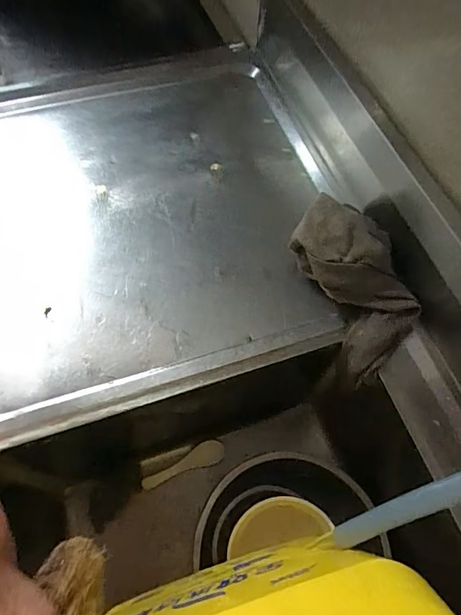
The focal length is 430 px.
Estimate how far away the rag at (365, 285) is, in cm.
53.8
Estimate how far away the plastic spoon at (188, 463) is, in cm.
69.9
